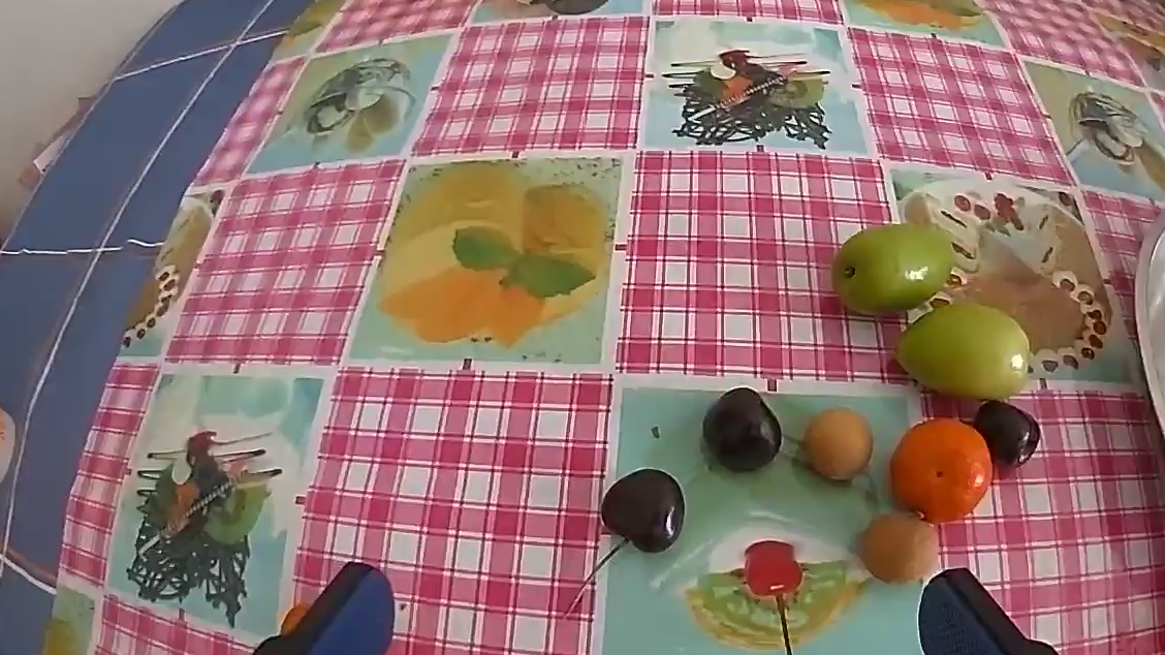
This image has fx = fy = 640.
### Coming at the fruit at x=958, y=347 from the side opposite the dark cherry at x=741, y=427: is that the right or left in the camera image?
Right.

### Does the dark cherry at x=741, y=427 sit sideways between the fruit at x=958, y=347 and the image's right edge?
No.

